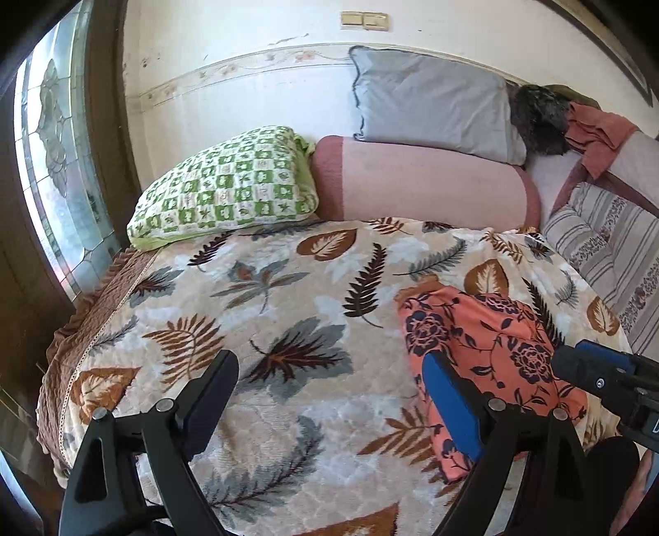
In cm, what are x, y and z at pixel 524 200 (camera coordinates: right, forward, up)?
(66.3, 63.4, 28.3)

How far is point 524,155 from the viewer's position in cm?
66.9

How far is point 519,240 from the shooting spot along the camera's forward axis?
0.615 metres

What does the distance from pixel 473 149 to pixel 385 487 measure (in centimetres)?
91.9

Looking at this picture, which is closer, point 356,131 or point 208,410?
point 208,410

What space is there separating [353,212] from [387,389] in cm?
52.9

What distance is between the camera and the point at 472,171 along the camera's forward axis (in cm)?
65.1

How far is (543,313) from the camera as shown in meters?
0.372

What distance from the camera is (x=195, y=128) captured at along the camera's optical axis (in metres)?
0.828

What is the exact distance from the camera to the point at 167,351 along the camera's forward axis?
0.327 m

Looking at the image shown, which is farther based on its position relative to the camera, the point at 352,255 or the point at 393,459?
the point at 352,255

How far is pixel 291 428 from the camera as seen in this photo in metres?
0.252

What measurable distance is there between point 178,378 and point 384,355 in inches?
11.32

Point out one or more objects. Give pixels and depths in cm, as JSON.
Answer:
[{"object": "bed", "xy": [288, 313], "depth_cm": 40.6}]

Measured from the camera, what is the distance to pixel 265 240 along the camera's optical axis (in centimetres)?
57.6

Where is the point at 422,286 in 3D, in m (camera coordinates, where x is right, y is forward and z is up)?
(0.143, 0.370, -0.005)

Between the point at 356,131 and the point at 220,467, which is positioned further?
the point at 356,131

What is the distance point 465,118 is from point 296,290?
78.4cm
